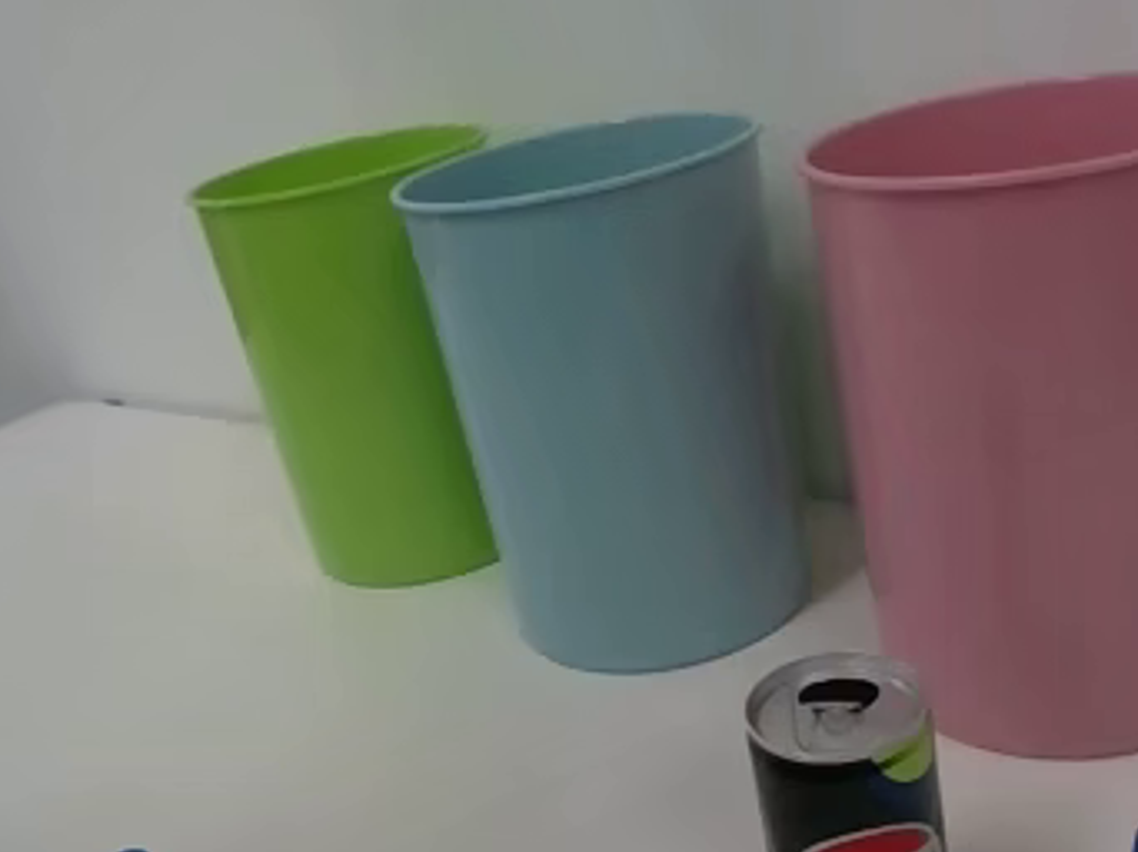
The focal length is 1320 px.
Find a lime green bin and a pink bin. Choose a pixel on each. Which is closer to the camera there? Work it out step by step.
Lime green bin: pixel (361, 347), depth ~ 66.3 cm
Pink bin: pixel (1056, 404), depth ~ 42.6 cm
Compare the depths: 42.6 < 66.3
Closer to the camera: pink bin
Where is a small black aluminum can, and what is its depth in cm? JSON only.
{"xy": [850, 843], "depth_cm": 35.7}
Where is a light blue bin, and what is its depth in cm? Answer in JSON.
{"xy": [610, 384], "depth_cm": 54.0}
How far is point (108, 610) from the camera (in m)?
0.762
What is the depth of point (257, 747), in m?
0.597
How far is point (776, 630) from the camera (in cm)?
61.1
